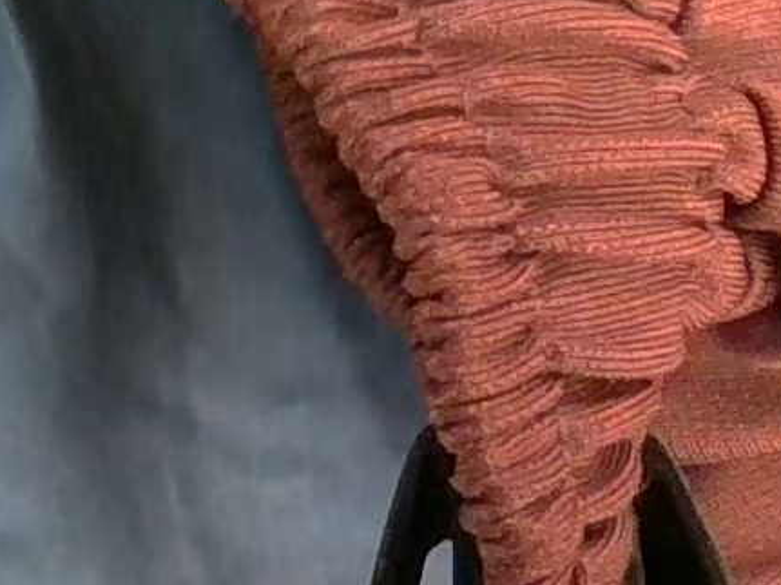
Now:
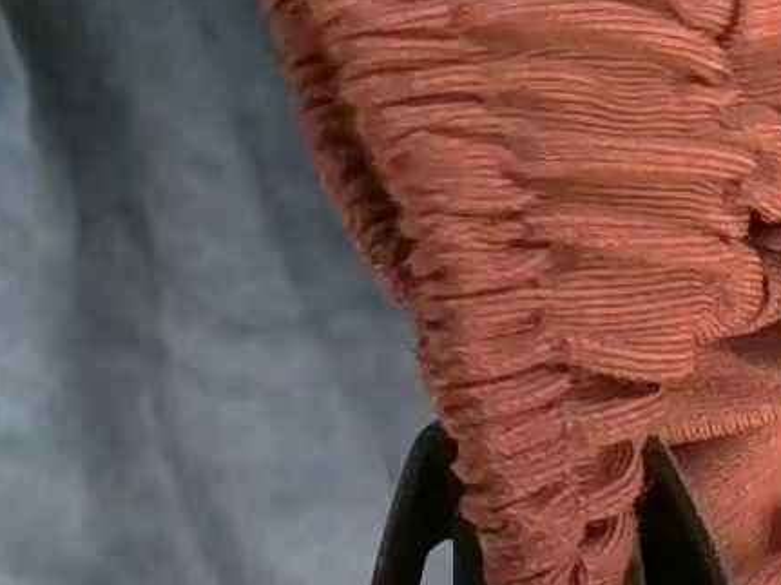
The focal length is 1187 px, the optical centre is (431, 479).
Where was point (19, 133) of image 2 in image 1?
[23, 154]
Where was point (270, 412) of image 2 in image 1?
[320, 491]
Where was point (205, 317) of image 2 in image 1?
[239, 380]
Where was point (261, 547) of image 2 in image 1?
out of view
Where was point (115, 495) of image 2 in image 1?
out of view
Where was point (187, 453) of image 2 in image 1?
[222, 544]
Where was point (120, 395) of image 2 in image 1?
[143, 478]
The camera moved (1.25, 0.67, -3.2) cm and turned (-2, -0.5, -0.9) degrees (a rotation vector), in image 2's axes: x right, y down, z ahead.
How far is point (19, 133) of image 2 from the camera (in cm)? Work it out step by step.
Match in image 1: (23, 154)
Lens distortion: small
Without the rotation = (23, 154) rotated by (2, 0.5, 0.9) degrees = (36, 104)
Disparity in y = 104 - 133 = -29 px
Pixels from centre = 104 - 479 = -375 px
Depth = (focal length × move down - pixels from centre × move ahead) / disparity = (1187 × 0.67 - (-375) × (-3.2)) / (-29) = (795.29 - 1200) / (-29) = -404.71 / (-29) = 14.0 cm
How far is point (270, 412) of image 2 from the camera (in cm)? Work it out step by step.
Match in image 1: (320, 491)
Lens distortion: small
Without the rotation = (320, 491) rotated by (2, 0.5, 0.9) degrees = (331, 448)
Disparity in x = 331 - 270 = 61 px
Pixels from centre = 331 - 431 = -100 px
Depth = (focal length × move right - pixels from centre × move ahead) / disparity = (1187 × 1.25 - (-100) × (-3.2)) / 61 = (1483.75 - 320) / 61 = 1163.75 / 61 = 19.1 cm
